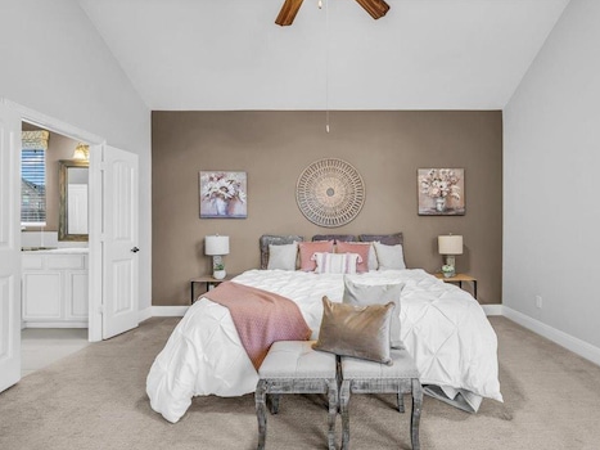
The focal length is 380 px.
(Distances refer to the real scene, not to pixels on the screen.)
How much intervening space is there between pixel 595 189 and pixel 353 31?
2.83m

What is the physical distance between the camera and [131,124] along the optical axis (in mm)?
4907

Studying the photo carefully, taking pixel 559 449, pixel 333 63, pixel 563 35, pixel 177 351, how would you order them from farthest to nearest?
pixel 333 63 → pixel 563 35 → pixel 177 351 → pixel 559 449

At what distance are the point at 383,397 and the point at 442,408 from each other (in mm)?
395

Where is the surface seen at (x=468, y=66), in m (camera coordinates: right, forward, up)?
(1.99, 4.34, 1.86)

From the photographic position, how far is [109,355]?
3726mm

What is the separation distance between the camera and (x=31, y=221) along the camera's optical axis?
5.36 metres

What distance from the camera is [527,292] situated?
13.8 ft

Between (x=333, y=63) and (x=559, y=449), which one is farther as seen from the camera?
(x=333, y=63)

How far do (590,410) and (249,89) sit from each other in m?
4.61

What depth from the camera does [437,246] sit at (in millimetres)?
4914

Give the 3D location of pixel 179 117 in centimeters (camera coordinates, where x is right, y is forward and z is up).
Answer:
(-157, 529, 142)

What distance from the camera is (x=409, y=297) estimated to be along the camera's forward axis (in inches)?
104

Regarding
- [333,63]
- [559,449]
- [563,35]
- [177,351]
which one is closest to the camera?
[559,449]

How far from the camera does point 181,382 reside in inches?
95.5

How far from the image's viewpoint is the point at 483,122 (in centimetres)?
490

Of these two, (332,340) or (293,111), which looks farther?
(293,111)

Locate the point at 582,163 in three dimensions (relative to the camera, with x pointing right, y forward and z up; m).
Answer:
(2.59, 3.26, 0.56)

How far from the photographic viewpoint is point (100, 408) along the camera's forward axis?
2628 millimetres

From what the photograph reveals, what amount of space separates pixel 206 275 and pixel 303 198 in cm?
165

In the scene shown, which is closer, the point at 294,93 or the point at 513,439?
the point at 513,439

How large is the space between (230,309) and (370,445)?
119 cm

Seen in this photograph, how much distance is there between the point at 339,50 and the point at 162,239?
328cm
